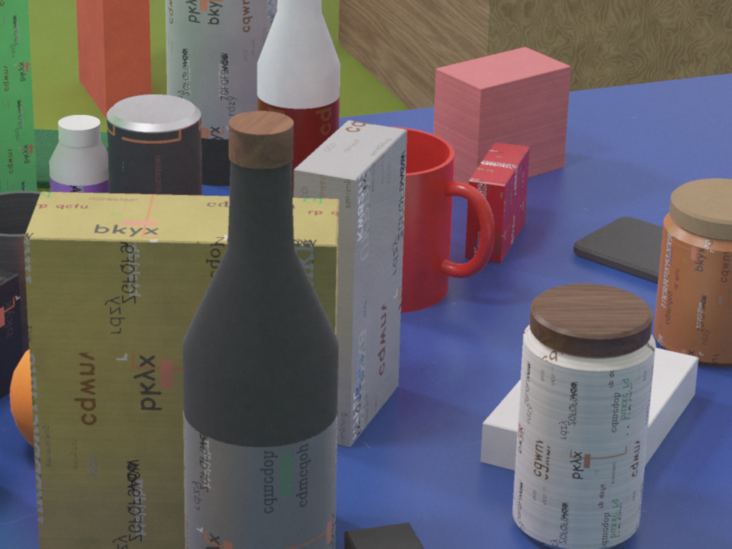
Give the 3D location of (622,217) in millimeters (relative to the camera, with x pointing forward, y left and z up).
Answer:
(1617, -196, 43)

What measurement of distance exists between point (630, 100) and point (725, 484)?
656 mm

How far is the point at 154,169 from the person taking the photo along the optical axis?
4.824ft

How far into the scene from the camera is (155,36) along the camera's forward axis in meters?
3.955

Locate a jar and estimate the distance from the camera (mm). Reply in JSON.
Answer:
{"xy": [583, 416], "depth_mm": 1162}

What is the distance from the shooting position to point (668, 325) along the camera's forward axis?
1.418 meters

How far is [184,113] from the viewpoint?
4.852 ft

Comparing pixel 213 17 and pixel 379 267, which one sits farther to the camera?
pixel 213 17

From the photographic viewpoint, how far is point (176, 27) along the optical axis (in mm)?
1634

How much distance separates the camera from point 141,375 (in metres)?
1.129

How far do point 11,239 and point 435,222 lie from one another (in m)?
0.299

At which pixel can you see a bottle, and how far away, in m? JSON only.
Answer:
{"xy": [260, 370], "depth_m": 0.993}

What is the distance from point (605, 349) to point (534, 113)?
0.560 metres

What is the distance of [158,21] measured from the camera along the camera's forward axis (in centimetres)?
403.1

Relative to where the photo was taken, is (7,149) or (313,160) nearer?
(313,160)

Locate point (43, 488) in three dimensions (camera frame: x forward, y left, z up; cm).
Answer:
(115.9, 17.7, -11.7)

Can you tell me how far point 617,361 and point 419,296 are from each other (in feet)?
1.122

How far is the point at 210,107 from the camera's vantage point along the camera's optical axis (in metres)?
1.647

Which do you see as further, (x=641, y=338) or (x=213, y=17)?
(x=213, y=17)
